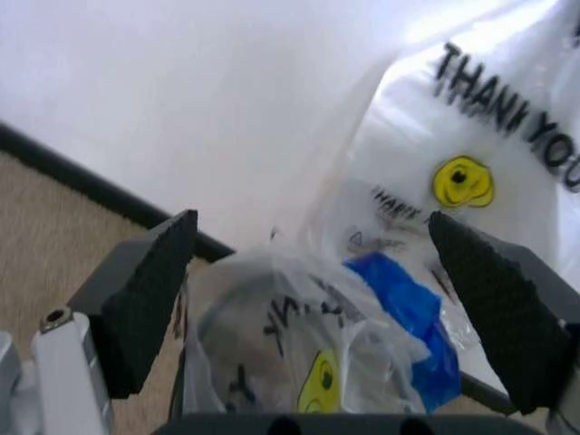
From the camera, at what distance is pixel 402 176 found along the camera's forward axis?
0.371 meters

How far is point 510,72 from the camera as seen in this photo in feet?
1.014

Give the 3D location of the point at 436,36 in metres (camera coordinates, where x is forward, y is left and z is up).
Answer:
(0.326, -0.163, 0.152)

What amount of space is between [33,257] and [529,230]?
0.730 m

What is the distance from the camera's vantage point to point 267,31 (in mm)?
351

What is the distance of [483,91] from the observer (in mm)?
320

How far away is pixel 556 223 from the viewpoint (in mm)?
350

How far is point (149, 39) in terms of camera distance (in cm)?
37.5

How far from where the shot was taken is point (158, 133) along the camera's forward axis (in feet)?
1.430

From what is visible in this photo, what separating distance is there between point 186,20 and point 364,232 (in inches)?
12.24

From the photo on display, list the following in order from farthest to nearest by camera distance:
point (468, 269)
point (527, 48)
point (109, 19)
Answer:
point (109, 19), point (527, 48), point (468, 269)

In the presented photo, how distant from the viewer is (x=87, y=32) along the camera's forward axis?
0.381 metres

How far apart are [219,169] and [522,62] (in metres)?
0.383

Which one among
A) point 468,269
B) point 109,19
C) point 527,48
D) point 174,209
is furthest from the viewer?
point 174,209

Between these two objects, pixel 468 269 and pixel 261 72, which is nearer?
pixel 468 269

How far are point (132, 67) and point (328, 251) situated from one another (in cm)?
32.9

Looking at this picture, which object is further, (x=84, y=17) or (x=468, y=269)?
(x=84, y=17)

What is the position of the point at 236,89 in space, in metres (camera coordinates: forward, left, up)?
(0.389, 0.070, 0.129)

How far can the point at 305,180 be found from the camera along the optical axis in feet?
1.436

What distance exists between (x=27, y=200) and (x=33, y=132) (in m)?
0.096

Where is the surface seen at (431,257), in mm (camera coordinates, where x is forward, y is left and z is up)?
(476, -230, -48)

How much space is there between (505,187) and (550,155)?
0.051 m

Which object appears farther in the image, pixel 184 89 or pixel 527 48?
pixel 184 89
